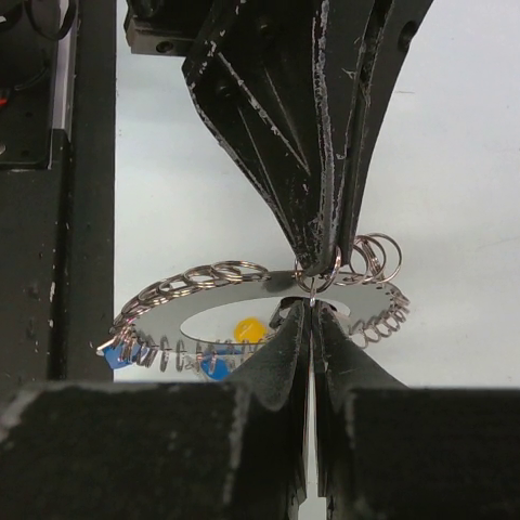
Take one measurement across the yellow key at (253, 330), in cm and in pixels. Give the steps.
Actual size ~ 2.5 cm
Edges: (234, 330), (265, 330)
Size in pixels = 265 - 234 = 31 px
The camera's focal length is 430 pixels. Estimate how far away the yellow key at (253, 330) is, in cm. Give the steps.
Depth = focal length * actual size / size in pixels = 430 * 2.5 / 31 = 34.7 cm
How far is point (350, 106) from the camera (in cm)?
13.4
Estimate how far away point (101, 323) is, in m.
0.323
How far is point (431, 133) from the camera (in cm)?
48.7
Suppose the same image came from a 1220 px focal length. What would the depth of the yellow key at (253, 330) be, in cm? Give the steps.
Depth = focal length * actual size / size in pixels = 1220 * 2.5 / 31 = 98.4 cm
